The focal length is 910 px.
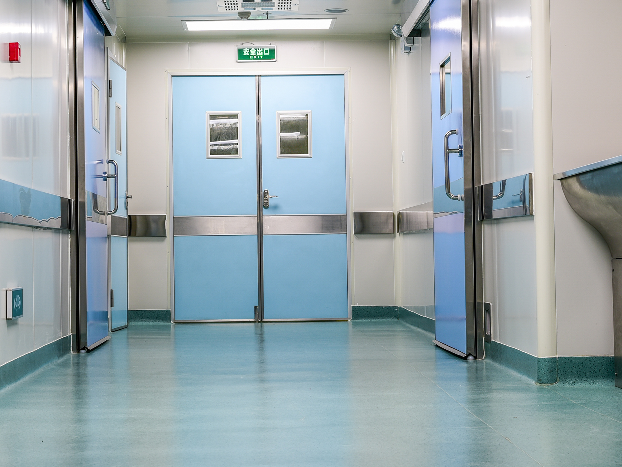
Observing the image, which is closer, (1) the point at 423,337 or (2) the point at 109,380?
(2) the point at 109,380

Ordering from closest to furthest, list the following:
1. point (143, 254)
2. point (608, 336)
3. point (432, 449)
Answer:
point (432, 449), point (608, 336), point (143, 254)

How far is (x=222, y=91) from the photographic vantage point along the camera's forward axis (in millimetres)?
8870

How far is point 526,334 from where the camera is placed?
469 cm

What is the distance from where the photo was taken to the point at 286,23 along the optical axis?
838 cm

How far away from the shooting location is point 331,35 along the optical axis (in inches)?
349

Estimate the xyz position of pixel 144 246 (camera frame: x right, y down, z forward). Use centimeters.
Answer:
(-163, 13, 878)

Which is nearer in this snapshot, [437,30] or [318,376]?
[318,376]

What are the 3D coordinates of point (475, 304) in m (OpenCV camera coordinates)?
(0.99, 0.42, 5.55)

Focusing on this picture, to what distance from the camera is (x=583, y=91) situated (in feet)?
14.5

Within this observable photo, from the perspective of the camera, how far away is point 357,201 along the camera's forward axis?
353 inches

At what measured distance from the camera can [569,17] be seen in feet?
14.4

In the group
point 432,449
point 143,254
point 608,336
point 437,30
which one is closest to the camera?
point 432,449

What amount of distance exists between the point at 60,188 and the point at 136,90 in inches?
126

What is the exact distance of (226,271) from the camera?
8832 millimetres

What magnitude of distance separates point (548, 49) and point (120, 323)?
490 cm

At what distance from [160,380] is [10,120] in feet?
5.07

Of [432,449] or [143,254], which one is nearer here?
[432,449]

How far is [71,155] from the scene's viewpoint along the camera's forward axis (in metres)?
6.13

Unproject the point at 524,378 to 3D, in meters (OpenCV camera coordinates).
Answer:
(1.07, 0.73, 4.69)

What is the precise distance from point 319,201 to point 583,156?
4.68 meters

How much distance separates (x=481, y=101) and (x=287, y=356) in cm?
200

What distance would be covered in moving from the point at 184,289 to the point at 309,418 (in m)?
5.32
